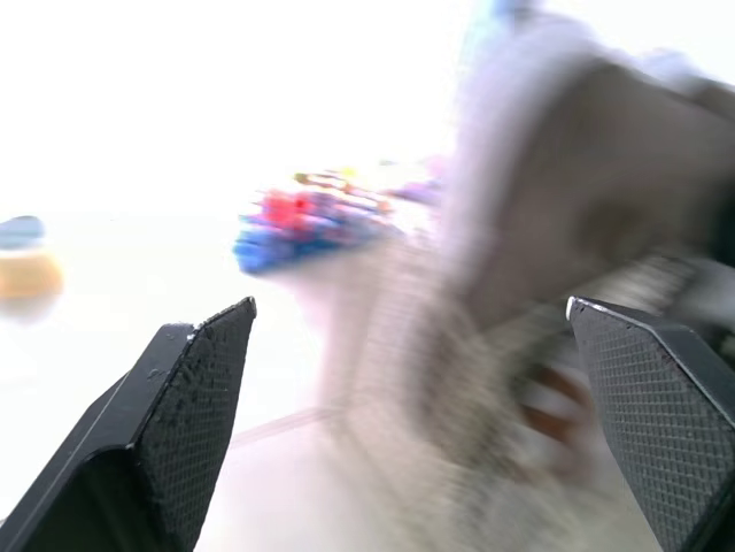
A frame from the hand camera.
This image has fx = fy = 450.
what depth is the spot at pixel (309,243) at
[centimetres]
57.8 cm
If you measured from the camera, would the spot at pixel (229,435) or the spot at pixel (122,383) be closer?
The spot at pixel (122,383)
please estimate depth for the spot at pixel (39,301)
[centimetres]
42.5 cm
If you measured straight from the spot at pixel (377,452) to the spot at pixel (39,301) with a ruler, what would you get, in centimetres?
34.7 cm
